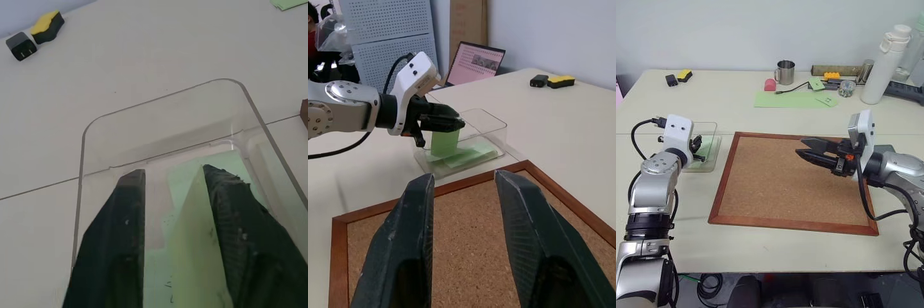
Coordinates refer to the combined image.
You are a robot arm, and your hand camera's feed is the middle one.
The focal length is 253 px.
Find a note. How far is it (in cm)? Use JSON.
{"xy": [445, 141], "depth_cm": 40.3}
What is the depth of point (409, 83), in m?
0.31
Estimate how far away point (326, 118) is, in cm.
28.4
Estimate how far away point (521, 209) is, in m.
0.07
